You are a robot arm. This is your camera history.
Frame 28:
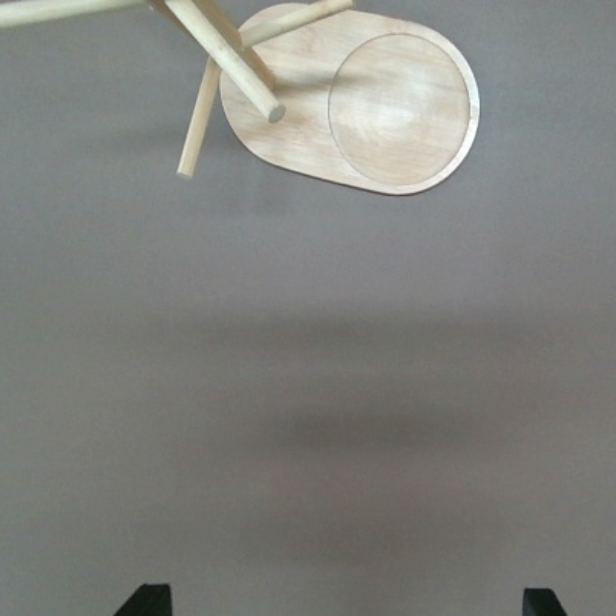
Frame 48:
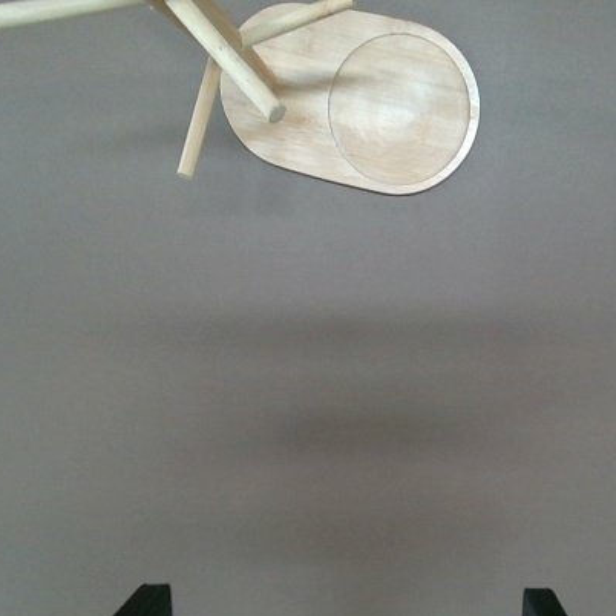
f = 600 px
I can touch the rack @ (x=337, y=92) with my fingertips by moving 3.1 cm to the left, 26.5 cm up and 34.7 cm forward.
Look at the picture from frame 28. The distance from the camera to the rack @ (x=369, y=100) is 48.8 cm.
